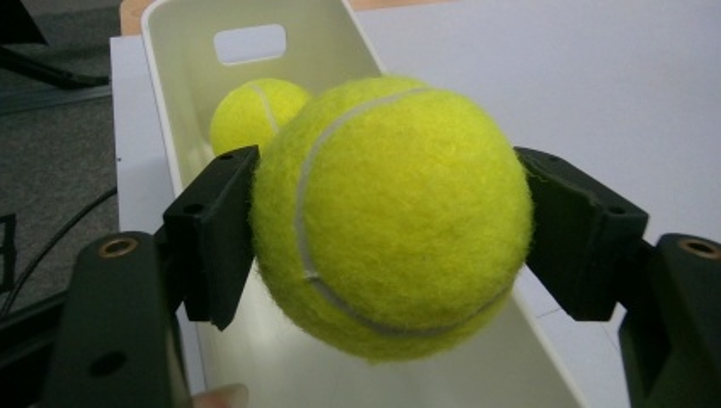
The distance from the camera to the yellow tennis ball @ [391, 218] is 6cm.
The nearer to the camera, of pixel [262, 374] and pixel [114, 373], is pixel [114, 373].
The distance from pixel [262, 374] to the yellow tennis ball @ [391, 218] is 16cm.
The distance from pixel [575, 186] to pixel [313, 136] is 6cm.
